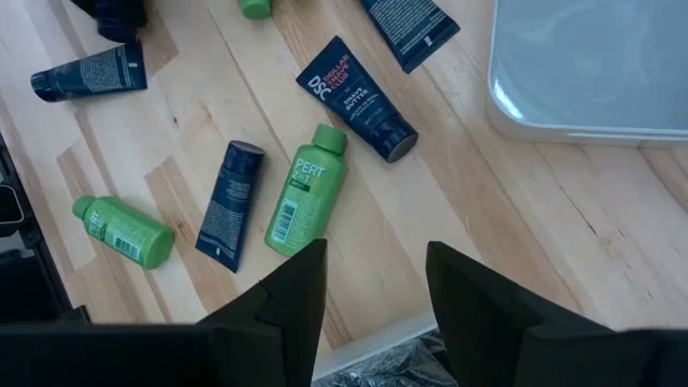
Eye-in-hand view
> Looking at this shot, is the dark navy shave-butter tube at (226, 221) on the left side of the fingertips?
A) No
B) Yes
B) Yes
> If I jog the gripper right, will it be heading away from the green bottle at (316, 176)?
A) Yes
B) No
A) Yes
